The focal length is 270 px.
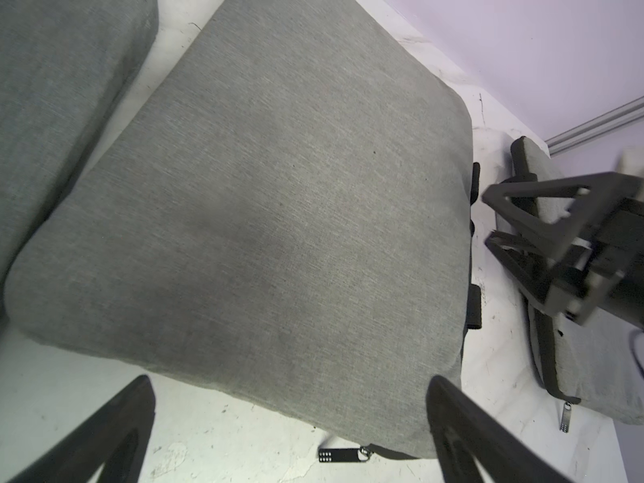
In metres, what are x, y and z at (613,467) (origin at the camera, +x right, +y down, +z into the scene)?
(0.445, 0.325, 0.466)

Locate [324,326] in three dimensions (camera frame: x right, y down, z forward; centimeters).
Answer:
(0.1, 5.2, 17.9)

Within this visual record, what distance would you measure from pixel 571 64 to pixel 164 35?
710 millimetres

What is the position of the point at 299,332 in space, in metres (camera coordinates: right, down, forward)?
(-0.015, 0.053, 0.169)

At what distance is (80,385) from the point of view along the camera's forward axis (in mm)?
132

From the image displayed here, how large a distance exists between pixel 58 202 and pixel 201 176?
0.078m

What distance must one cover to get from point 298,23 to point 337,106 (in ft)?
0.243

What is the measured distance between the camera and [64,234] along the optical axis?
0.386ft

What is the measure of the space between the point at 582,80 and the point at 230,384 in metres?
0.803

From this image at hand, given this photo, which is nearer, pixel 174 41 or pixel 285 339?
pixel 285 339

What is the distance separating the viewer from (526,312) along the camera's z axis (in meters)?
0.430

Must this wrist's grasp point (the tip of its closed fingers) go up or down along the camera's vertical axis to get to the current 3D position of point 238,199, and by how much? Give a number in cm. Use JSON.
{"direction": "up", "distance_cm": 7.3}

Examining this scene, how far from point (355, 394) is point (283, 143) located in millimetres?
170

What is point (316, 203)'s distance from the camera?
191 millimetres

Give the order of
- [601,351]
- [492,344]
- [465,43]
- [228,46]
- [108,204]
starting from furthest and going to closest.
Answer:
[465,43] → [601,351] → [492,344] → [228,46] → [108,204]

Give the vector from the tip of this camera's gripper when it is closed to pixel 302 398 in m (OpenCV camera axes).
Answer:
(-0.004, 0.043, 0.076)

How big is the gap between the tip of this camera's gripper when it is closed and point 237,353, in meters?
0.065

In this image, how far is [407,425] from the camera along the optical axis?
21.3 cm

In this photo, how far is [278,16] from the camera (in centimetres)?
21.7

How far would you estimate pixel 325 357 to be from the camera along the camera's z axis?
0.584 feet

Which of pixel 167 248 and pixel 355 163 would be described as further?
pixel 355 163

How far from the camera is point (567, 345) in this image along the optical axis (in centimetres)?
38.6

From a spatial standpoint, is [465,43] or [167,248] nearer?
[167,248]

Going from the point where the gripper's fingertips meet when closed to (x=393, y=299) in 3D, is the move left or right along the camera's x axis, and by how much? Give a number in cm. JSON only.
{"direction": "right", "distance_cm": 6.3}

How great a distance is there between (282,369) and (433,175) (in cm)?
23.5

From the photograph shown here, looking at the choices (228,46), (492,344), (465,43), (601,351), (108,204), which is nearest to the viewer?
(108,204)

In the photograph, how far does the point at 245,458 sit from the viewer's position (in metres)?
0.170
